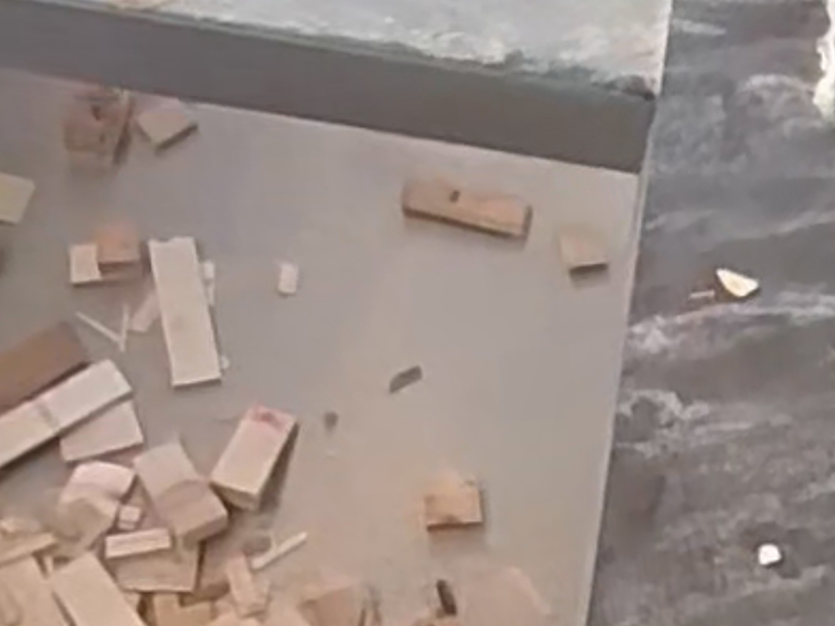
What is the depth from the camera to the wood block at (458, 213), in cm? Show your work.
Edge pixels: (402, 192), (531, 224)
Physical size across the line of sight ≈ 15.2 cm
Size in pixels = √((531 − 402)² + (224 − 192)²) = 133 px
Focal length ≈ 1380 px
Distance = focal length × physical size / size in pixels = 1380 × 15.2 / 133 = 157.7 cm
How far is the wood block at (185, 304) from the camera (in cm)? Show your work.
Edge pixels: (172, 238), (197, 388)
Physical size across the line of sight ≈ 16.4 cm
Size in pixels = √((197 − 172)² + (388 − 238)²) = 152 px
Distance = focal length × physical size / size in pixels = 1380 × 16.4 / 152 = 148.9 cm
